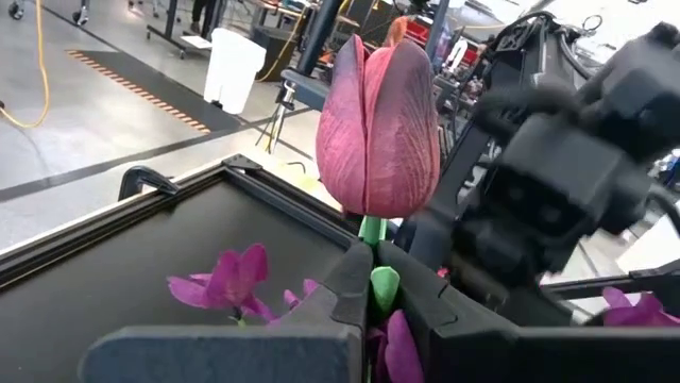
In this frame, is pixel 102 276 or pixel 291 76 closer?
pixel 102 276

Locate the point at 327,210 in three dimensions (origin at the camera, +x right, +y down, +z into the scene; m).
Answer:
(-0.030, 0.029, 0.667)

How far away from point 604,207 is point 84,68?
3.48 m

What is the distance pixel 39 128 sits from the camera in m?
1.90

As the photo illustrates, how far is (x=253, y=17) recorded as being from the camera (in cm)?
428.7

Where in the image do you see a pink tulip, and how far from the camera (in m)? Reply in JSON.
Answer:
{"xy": [377, 117], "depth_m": 0.087}

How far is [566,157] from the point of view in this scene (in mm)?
149

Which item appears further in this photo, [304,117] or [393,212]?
[304,117]

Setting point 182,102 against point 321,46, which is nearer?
point 321,46

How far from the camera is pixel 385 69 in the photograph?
3.46 inches

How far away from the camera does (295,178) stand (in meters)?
0.75

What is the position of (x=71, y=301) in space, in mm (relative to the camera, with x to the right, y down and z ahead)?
(-275, 108, 345)

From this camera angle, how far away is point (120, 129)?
2.21 meters

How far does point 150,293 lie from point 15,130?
2.12 meters

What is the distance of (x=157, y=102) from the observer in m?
2.71

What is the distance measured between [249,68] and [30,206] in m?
1.94

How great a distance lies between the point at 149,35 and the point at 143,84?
5.030 feet

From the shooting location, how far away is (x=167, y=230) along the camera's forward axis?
47.9 centimetres
